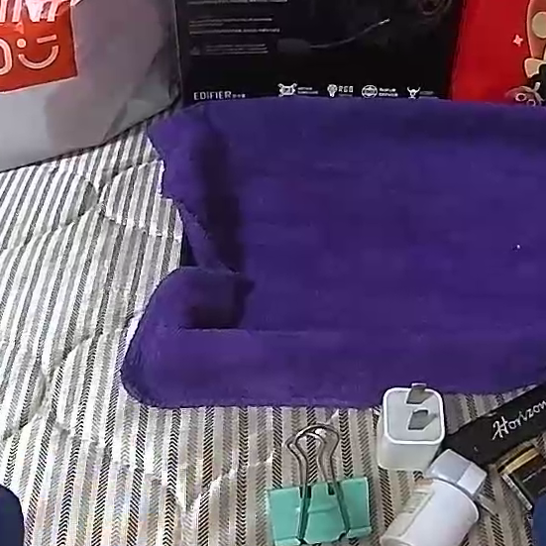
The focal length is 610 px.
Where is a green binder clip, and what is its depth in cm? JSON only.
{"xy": [317, 508], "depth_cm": 23.7}
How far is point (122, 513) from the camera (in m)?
0.25
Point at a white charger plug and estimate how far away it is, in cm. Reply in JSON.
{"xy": [411, 429], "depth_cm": 24.6}
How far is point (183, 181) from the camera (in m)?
0.34
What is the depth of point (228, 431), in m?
0.28
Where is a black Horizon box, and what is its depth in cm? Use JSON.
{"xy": [518, 419], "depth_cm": 26.5}
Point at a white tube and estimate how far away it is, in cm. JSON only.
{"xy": [434, 523], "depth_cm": 21.8}
